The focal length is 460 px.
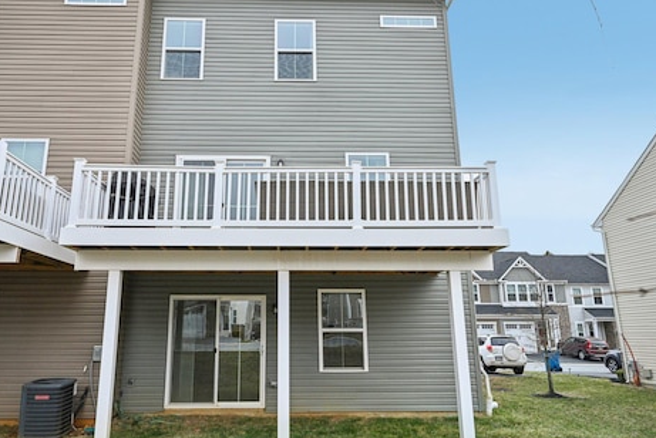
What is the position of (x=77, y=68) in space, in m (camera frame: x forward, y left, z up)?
(8.15, 4.63, 2.78)

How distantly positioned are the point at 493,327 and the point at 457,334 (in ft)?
87.0

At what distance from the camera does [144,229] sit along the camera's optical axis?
583 centimetres

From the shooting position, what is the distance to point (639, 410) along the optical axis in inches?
367

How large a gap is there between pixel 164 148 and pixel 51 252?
9.72ft

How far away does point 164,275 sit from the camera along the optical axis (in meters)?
8.08

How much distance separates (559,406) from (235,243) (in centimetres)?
752

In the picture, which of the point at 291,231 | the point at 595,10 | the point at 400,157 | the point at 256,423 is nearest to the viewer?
the point at 595,10

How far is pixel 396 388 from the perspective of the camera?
8159 mm

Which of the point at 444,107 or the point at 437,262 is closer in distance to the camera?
the point at 437,262

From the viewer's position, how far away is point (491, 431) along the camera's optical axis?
7.17m

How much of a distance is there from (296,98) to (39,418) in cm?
682

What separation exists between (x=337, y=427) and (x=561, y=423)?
367 centimetres

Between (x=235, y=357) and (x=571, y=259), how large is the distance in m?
31.5

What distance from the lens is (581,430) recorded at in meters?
7.44

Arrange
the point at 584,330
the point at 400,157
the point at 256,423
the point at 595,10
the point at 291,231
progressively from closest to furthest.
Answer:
the point at 595,10, the point at 291,231, the point at 256,423, the point at 400,157, the point at 584,330

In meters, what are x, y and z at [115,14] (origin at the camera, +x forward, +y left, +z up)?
(8.45, 4.05, 3.90)

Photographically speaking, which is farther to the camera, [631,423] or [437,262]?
[631,423]

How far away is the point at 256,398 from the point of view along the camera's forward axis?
8.01m

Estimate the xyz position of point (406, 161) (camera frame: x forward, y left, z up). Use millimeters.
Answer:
(8971, -1474, 1106)

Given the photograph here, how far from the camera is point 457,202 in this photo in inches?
258

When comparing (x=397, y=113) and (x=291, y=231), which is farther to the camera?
(x=397, y=113)

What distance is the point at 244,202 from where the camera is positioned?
7.44m
